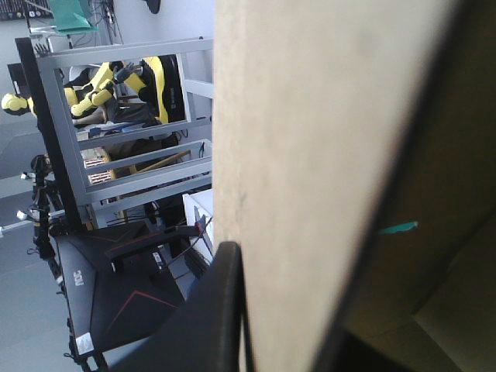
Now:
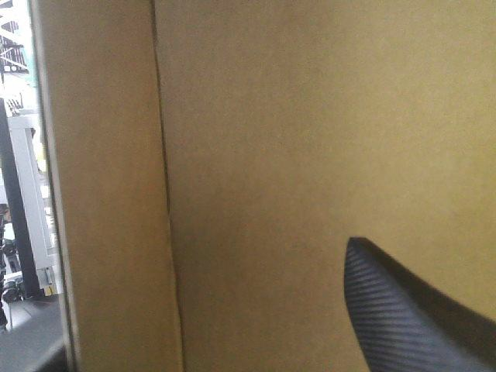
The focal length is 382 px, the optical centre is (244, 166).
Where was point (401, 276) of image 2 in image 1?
on the gripper
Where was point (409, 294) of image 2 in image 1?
on the gripper
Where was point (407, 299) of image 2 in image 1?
on the gripper
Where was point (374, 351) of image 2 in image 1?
on the gripper
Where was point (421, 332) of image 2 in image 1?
on the gripper
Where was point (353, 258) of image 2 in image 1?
on the gripper
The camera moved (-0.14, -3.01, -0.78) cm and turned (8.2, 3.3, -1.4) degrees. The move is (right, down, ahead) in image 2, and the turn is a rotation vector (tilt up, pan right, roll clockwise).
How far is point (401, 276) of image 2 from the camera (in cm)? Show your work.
Match in image 1: it moves with the camera, so can't triangulate
Estimated depth ≈ 9.2 cm
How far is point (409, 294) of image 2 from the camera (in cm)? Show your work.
Match in image 1: it moves with the camera, so can't triangulate
Estimated depth ≈ 8.4 cm
